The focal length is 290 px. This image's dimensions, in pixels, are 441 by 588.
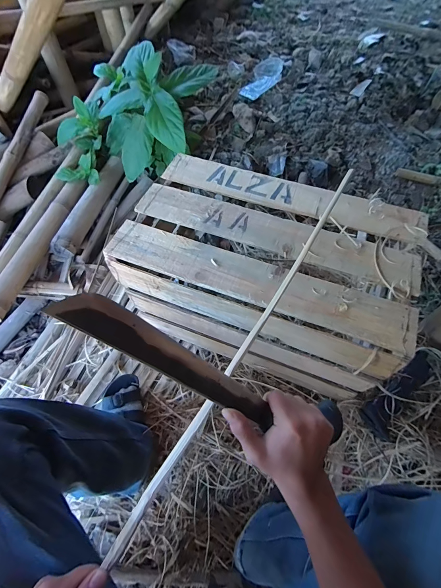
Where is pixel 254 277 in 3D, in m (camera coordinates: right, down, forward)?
(0.064, -0.031, 0.541)

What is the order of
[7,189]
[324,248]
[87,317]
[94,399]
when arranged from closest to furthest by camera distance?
[87,317] → [324,248] → [94,399] → [7,189]

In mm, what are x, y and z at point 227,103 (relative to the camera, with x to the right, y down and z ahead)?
(32, -935, 1404)

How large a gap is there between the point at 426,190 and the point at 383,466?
1064 millimetres

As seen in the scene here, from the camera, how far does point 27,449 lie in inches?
15.12

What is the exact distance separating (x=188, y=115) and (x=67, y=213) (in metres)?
0.846

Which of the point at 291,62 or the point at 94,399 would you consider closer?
the point at 94,399

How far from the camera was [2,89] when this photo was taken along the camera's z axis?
94.9 cm

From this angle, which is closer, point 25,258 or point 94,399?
point 94,399

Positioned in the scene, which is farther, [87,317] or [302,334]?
[302,334]

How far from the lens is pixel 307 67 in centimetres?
161.4

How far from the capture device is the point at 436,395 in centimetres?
72.4

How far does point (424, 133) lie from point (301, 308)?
4.645 ft

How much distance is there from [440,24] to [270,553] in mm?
2809

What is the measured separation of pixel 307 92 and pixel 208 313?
1.491 metres

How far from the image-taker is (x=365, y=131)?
1.344 m

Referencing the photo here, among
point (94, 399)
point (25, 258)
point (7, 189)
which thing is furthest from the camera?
point (7, 189)

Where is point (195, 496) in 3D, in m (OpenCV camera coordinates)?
(-0.057, 0.458, 0.657)

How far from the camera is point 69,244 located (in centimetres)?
88.9

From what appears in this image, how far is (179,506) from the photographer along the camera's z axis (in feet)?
2.119

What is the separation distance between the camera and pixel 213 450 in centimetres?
68.4

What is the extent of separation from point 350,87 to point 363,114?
0.255m

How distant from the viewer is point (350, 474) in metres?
0.648
